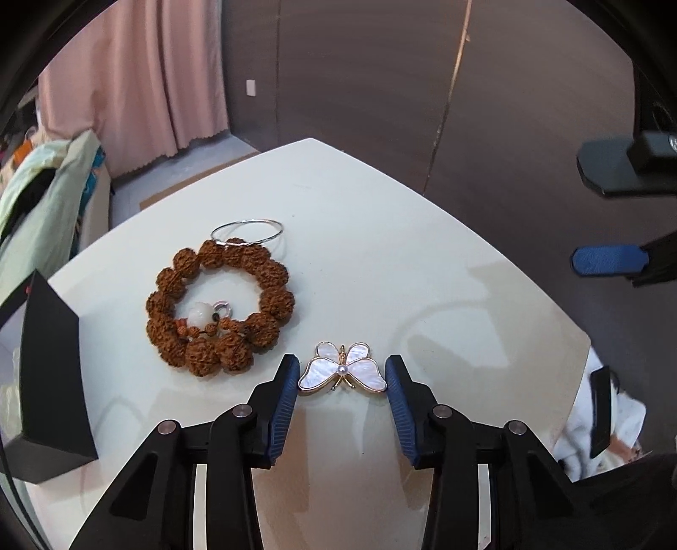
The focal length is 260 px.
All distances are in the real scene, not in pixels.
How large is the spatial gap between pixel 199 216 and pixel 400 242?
15.9 centimetres

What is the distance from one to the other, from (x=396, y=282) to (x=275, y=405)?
103mm

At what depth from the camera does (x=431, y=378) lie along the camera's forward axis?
4.75 inches

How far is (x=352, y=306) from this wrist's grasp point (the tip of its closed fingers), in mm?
32

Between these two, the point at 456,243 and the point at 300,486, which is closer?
the point at 300,486

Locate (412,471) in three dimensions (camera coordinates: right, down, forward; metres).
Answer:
(0.032, 0.079, 0.094)

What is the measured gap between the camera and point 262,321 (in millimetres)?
122

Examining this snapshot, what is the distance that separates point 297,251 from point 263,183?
95 millimetres

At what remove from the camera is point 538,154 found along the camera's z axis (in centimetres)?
31.5

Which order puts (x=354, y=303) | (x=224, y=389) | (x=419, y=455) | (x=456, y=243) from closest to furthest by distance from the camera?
(x=419, y=455)
(x=224, y=389)
(x=354, y=303)
(x=456, y=243)

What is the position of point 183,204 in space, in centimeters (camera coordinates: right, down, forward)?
(-14.2, -8.1, 19.4)

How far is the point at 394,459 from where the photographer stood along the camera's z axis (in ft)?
0.321

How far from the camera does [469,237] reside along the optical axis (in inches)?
7.10

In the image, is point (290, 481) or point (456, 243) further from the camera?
point (456, 243)

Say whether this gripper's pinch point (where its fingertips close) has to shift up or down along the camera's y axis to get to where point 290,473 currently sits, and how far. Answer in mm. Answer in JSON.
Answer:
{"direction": "down", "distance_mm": 42}

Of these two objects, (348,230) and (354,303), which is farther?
(348,230)

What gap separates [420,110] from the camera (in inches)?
17.79

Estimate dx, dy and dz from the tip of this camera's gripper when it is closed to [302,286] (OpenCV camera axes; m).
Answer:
(-0.022, -0.040, 0.019)

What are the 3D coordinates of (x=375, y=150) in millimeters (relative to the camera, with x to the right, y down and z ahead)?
(92, -390, 625)

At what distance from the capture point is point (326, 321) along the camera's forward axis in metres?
0.137

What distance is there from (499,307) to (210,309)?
17.3cm

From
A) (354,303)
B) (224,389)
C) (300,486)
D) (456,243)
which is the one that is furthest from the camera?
(456,243)

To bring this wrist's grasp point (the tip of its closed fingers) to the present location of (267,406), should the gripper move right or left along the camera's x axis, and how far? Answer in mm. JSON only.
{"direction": "left", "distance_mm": 24}

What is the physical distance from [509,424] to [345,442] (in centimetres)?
7.0

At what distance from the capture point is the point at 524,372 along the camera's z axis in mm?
120

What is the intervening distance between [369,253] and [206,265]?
4.09 inches

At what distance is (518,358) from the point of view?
0.411 feet
